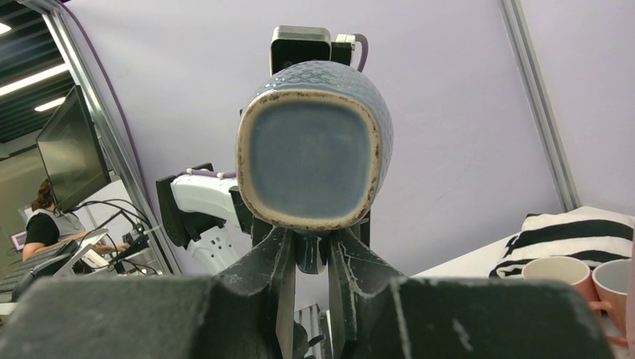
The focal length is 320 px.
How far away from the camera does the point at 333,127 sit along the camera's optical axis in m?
0.09

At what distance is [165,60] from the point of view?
0.77 meters

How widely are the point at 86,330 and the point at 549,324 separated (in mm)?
44

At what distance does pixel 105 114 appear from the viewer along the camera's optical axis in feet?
2.52

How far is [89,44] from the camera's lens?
76.4cm

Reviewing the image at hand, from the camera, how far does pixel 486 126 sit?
0.82 m

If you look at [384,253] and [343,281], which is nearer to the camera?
[343,281]

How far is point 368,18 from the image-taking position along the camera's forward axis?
30.68 inches

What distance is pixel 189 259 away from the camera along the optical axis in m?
0.80

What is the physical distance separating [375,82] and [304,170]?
0.76m

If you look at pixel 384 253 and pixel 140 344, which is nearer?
pixel 140 344

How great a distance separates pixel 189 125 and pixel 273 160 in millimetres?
768

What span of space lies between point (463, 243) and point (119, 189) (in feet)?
2.93

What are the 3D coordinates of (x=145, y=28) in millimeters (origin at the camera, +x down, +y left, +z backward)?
(-361, 404, -762)

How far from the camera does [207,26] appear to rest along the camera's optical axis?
2.510 feet

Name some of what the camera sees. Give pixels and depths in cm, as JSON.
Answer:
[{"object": "handle", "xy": [309, 259], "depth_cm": 12.1}]

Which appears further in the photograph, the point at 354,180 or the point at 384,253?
the point at 384,253

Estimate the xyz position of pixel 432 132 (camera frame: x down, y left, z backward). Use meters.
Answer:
(-0.122, -0.296, -0.821)
